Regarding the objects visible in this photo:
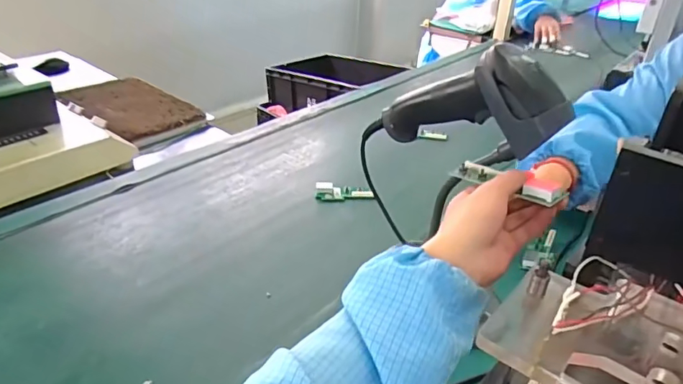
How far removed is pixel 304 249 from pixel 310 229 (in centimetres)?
4.8

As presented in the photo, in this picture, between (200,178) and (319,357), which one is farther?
(200,178)

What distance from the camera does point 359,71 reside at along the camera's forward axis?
2.450 m

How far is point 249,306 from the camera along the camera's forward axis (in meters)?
0.579

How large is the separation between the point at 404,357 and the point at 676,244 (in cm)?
17.8

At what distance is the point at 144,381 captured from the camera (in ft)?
1.605

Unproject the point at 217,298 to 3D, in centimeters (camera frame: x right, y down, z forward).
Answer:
(-14.3, 12.2, 58.9)

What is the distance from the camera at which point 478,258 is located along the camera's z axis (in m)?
0.381

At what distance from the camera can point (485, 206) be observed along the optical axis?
1.285ft

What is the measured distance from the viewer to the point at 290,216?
752mm

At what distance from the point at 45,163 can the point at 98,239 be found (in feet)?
0.858

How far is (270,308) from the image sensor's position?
1.901 ft

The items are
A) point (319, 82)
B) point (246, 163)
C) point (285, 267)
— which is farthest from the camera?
point (319, 82)

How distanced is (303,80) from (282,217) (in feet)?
4.906

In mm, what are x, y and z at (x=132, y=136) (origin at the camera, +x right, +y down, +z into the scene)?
(-415, -111, 1017)

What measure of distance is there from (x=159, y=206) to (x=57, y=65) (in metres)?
0.881

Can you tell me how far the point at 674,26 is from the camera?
1.128 m

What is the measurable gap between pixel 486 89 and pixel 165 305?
1.366ft

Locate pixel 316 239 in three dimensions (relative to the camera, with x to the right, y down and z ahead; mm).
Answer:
(-34, 66, 701)

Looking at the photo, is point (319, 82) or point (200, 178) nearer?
point (200, 178)

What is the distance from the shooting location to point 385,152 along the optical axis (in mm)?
926

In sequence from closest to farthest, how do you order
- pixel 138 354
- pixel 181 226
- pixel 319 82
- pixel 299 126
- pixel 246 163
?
pixel 138 354, pixel 181 226, pixel 246 163, pixel 299 126, pixel 319 82

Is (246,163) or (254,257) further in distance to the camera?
(246,163)
